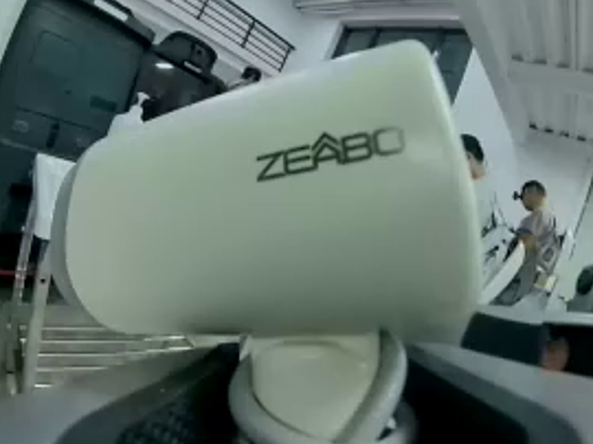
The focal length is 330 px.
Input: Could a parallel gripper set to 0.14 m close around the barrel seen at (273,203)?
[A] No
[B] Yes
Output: B
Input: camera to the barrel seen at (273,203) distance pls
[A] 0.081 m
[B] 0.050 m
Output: A
